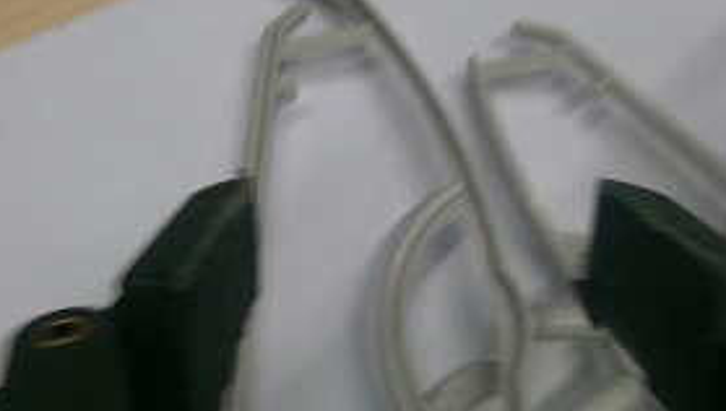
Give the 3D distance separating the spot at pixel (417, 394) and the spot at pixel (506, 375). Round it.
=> Somewhere around 4 centimetres.
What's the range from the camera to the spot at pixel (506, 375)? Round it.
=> 22 centimetres, roughly.
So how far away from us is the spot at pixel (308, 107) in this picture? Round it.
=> Maybe 29 centimetres.
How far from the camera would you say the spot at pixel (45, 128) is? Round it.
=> That's 27 centimetres.
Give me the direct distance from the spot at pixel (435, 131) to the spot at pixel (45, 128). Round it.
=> Somewhere around 19 centimetres.
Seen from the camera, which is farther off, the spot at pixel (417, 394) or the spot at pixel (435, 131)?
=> Looks like the spot at pixel (435, 131).
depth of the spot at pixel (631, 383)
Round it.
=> 22 centimetres, roughly.
